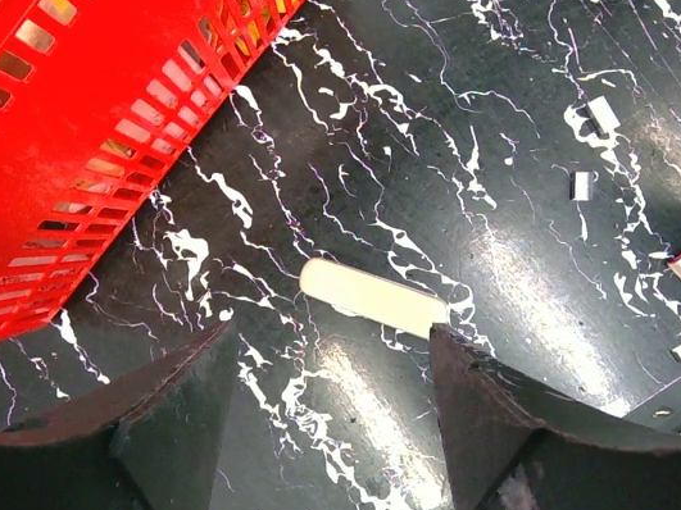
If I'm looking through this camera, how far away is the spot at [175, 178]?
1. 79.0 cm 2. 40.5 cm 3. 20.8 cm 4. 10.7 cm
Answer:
2
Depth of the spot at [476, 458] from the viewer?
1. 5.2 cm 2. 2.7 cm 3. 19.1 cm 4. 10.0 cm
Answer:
4
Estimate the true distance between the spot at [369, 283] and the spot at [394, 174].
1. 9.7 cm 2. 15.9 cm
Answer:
1
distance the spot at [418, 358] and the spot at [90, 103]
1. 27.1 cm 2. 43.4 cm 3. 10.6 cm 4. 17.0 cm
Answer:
1
